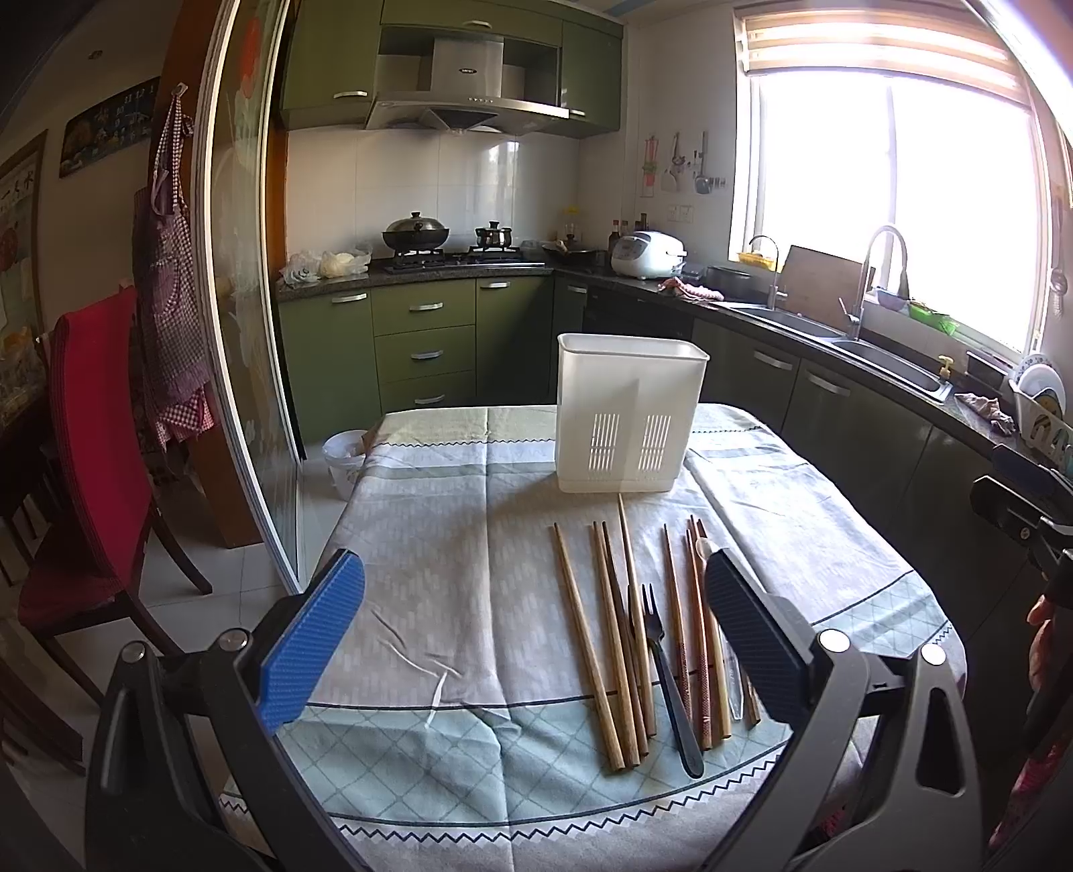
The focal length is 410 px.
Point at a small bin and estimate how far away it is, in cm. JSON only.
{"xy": [628, 392], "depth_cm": 37.9}
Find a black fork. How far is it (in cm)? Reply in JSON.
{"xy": [691, 755], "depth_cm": 18.9}
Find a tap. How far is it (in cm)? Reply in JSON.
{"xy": [855, 313], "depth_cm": 102.7}
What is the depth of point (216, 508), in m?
1.110
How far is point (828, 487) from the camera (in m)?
0.450
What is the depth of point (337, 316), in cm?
151.5
